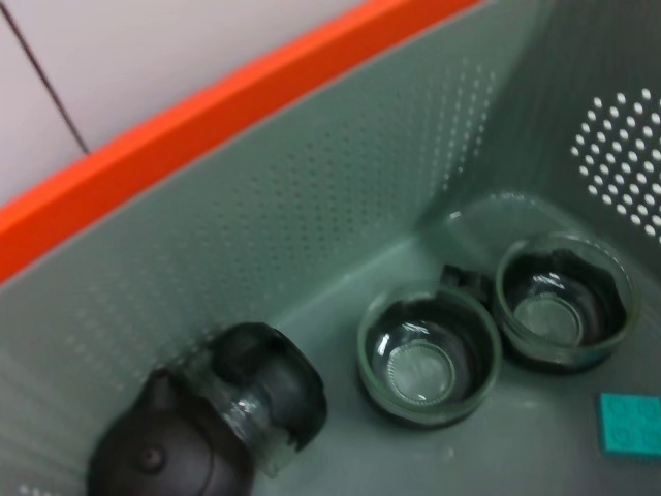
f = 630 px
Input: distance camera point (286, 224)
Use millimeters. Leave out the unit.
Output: 320
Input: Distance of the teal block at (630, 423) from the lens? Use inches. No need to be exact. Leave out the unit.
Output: 13
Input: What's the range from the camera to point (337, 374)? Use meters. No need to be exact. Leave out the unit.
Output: 0.37
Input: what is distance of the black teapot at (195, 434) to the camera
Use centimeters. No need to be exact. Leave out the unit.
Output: 31
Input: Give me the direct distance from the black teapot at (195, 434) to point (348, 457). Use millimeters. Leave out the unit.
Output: 89
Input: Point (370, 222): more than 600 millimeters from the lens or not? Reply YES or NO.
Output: NO
